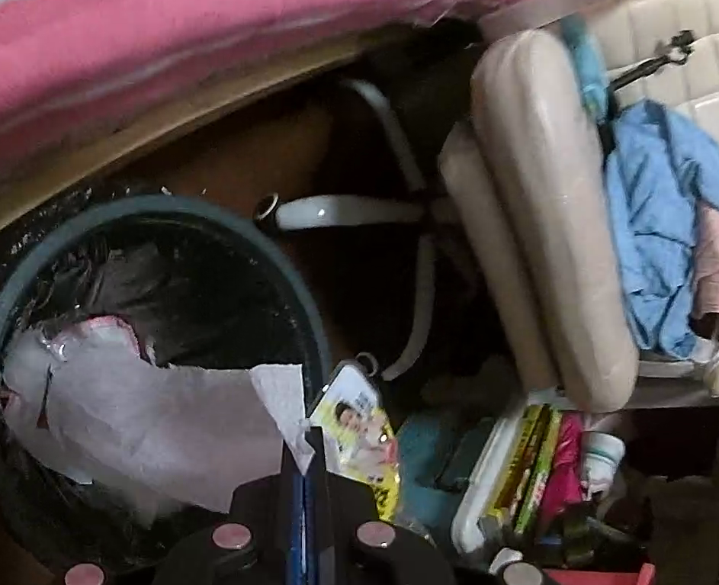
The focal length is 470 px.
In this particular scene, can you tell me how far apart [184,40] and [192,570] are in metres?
0.205

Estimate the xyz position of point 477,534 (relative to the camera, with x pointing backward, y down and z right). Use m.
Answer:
(-0.668, 0.382, 0.201)

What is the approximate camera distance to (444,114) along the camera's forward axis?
37.24 inches

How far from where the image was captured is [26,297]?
209mm

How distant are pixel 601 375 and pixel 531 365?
4.07 inches

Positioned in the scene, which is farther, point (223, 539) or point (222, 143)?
point (222, 143)

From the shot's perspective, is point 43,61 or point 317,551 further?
point 43,61

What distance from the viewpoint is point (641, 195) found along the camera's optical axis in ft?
2.062

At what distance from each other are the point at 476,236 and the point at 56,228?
1.402ft

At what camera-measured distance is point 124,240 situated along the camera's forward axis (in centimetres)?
28.6

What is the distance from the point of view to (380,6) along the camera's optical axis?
340 millimetres

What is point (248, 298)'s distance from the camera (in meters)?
0.380

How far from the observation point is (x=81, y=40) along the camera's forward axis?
0.127m

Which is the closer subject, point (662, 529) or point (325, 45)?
point (325, 45)

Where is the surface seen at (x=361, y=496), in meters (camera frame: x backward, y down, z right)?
(-0.097, 0.045, 0.001)

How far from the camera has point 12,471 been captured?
0.600 feet

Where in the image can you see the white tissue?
[161, 416]

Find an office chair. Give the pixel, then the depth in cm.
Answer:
(557, 195), 42.8 cm

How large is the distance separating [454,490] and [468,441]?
0.105 m
